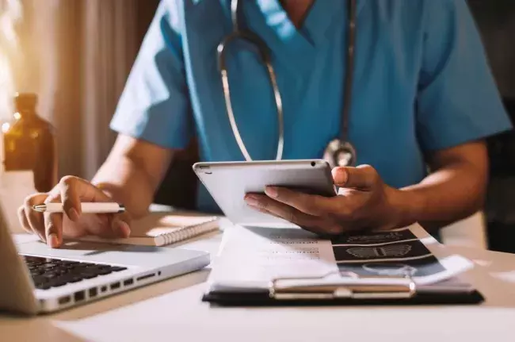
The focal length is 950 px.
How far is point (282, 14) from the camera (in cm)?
128.6
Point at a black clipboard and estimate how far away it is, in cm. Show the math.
Pixel: (342, 293)
Edge pixels: (202, 297), (478, 293)
Size in pixels = sqrt((478 - 202)^2 + (297 - 293)^2) = 276 px
Real size: about 22.2 cm
Distance from the camera = focal length * real size / size in pixels = 950 * 22.2 / 276 = 76.4 cm
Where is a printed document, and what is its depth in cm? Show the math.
Pixel: (324, 256)
Edge pixels: (215, 259), (471, 263)
Size in pixels = sqrt((471 - 215)^2 + (263 - 259)^2) = 256 px
Real size: about 23.0 cm
Distance from the camera = focal length * real size / size in pixels = 950 * 23.0 / 256 = 85.4 cm
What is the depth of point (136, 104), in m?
1.313
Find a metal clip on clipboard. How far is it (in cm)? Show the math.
Pixel: (341, 287)
Edge pixels: (268, 287), (416, 287)
Size in pixels = 416 - 268 = 148 px
Real size: about 11.9 cm
Distance from the camera = focal length * real size / size in pixels = 950 * 11.9 / 148 = 76.4 cm
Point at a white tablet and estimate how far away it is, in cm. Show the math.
Pixel: (257, 180)
Edge pixels: (207, 190), (331, 178)
Size in pixels = sqrt((331 - 207)^2 + (190 - 178)^2) = 125 px
Real size: about 12.1 cm
Distance from the camera = focal length * real size / size in pixels = 950 * 12.1 / 125 = 92.0 cm
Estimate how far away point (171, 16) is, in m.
1.351
